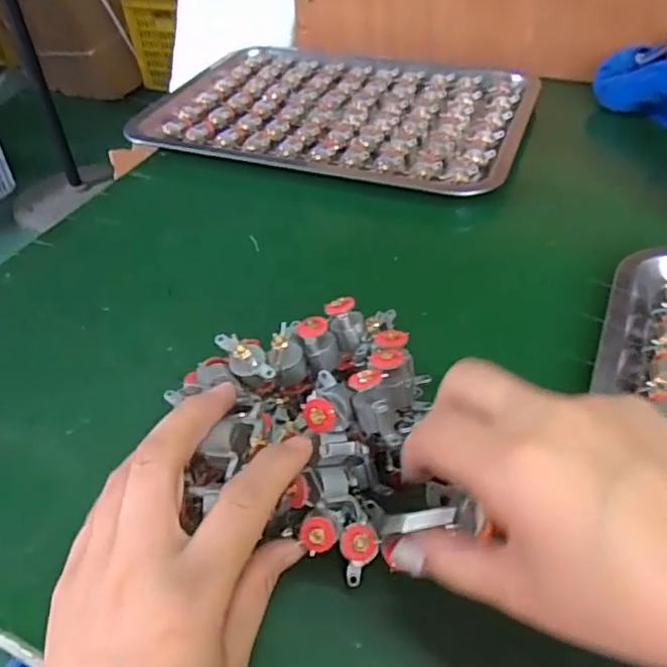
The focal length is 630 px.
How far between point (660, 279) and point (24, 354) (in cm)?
40.3

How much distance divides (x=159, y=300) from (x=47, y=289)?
0.269 feet

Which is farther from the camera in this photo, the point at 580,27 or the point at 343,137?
the point at 580,27

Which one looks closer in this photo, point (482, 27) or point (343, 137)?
point (343, 137)

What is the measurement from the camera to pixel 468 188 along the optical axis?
1.680 feet

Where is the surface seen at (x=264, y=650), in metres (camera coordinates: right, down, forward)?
(-0.028, 0.128, 0.256)

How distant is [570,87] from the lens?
2.214 feet

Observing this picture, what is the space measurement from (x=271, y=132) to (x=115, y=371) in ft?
0.991

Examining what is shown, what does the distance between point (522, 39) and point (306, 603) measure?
0.636m

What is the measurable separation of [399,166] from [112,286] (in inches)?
9.85

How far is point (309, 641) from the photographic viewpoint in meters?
0.259

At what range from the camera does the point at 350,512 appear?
0.893ft

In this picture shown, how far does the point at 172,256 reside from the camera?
1.529 feet

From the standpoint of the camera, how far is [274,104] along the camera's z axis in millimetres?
637

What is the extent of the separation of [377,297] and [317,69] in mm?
375

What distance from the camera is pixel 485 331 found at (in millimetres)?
381

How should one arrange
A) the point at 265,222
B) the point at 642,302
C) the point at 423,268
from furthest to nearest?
the point at 265,222
the point at 423,268
the point at 642,302

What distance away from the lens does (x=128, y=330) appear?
0.408 metres

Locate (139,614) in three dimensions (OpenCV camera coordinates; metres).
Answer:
(-0.062, 0.090, 0.203)

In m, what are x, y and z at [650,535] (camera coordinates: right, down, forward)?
(0.085, 0.054, 0.171)

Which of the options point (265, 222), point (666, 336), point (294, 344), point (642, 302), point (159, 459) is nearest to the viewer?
point (159, 459)

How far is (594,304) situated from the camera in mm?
379

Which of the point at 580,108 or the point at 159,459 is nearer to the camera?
the point at 159,459
